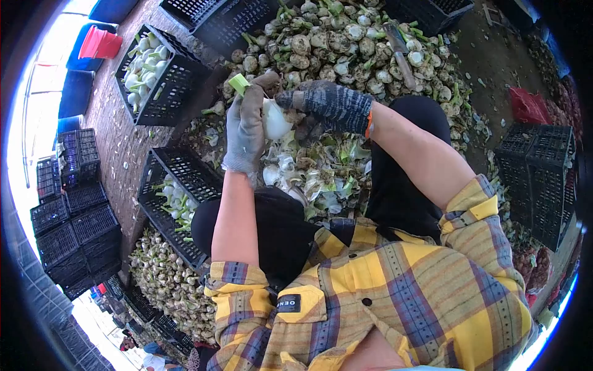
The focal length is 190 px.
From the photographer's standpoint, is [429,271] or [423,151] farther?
[423,151]

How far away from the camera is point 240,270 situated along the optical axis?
10.00 inches

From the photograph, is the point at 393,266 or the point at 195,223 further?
the point at 195,223

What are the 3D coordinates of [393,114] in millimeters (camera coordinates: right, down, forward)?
(119, -86, 206)

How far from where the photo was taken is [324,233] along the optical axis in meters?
0.407

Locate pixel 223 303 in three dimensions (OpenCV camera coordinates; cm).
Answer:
(-10.6, 17.1, 21.7)

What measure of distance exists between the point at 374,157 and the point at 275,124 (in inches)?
7.96

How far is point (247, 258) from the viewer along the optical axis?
0.275 m

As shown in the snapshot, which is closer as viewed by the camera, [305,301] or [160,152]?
[305,301]

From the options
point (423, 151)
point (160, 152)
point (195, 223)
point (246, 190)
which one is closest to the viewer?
point (423, 151)

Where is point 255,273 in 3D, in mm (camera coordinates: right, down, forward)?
(-65, 140, 266)

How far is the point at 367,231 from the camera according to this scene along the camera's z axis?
348 millimetres

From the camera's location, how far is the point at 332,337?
16.2 centimetres

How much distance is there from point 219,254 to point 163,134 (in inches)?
30.22

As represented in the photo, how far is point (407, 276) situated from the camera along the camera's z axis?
7.24 inches

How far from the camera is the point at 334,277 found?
0.253 metres

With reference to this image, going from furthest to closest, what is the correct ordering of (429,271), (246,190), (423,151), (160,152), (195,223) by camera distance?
(160,152) > (195,223) > (246,190) > (423,151) > (429,271)

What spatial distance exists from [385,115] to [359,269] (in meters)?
0.209

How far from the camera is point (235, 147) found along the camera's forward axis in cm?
24.0

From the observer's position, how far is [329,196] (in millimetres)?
631

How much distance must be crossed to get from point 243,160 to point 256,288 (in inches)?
7.38

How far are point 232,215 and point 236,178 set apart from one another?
5.7 cm

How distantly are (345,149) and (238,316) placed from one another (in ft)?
1.875
